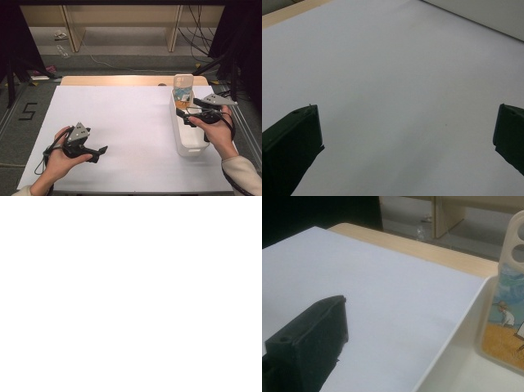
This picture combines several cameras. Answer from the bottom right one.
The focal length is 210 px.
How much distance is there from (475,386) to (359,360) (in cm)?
14.5

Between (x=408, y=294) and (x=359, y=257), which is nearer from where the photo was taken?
(x=408, y=294)

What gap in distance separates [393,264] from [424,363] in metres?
0.243

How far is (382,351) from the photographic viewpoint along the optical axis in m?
0.283

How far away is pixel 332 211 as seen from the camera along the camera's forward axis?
1359mm

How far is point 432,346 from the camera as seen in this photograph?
277 mm

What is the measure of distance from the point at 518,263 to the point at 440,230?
5.783 feet

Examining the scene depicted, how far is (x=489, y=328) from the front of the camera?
232 millimetres

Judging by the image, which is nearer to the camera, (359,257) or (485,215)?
(359,257)

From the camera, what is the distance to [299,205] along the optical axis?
3.802 feet

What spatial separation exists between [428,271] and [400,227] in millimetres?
1837

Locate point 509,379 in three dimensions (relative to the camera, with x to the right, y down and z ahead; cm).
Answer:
(13.2, 9.8, 22.3)

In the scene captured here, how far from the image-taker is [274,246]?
57.2 cm

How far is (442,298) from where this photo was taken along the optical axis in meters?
0.343

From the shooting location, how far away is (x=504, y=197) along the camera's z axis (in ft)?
4.339

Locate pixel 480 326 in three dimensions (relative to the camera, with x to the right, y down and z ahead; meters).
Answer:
(0.104, 0.038, 0.239)

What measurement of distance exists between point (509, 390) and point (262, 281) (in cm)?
47.3

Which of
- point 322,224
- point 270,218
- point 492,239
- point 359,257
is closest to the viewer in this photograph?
point 359,257

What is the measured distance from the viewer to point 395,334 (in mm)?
302

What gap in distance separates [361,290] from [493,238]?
1.737 meters

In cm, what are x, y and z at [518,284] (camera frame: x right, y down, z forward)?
(12.7, -1.0, 19.8)

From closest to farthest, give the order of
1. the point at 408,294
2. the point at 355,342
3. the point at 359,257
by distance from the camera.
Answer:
the point at 355,342, the point at 408,294, the point at 359,257

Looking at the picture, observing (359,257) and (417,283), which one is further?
(359,257)
